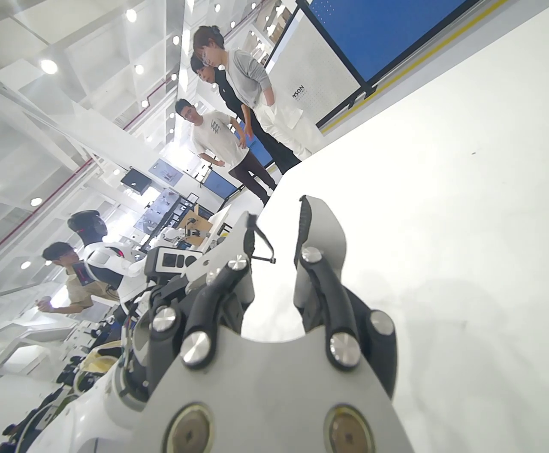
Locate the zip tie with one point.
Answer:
(271, 259)

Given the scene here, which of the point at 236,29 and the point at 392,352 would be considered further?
the point at 236,29

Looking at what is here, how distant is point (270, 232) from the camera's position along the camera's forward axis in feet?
1.737

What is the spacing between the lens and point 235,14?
4196 mm

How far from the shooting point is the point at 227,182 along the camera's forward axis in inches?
176.29

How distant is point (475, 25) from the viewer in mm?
1345

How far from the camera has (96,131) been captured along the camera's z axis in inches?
151.64

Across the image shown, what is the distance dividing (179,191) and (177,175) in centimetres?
36.7

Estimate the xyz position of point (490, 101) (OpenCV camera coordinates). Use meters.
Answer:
(0.250, -0.135, 0.230)

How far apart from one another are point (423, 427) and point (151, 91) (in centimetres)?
619.1

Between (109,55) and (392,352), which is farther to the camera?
(109,55)

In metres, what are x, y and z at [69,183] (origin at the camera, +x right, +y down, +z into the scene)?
(-4.479, -0.681, 4.061)

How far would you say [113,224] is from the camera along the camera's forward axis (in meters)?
4.388

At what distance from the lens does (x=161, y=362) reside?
6.2cm

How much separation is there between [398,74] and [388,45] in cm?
26.7

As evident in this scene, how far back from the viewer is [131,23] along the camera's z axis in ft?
10.494

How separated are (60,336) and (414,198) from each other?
5.675 meters
